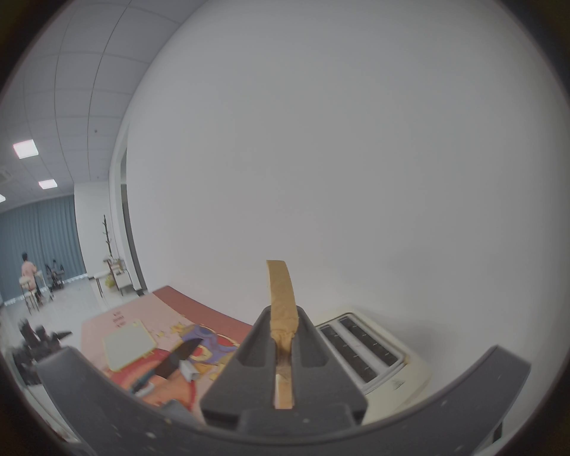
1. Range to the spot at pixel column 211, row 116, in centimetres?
Roughly 39.0 cm from the viewpoint.
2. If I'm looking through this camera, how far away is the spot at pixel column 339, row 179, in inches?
I'd say 10.8 in.
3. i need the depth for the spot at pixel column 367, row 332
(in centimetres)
It's roughly 21.5 cm from the lens.
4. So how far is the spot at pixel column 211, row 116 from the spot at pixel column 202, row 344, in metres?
Somewhere around 0.719 m.
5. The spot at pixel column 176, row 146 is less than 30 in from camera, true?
yes
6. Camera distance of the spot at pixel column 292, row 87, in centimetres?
Close to 27.4 cm.
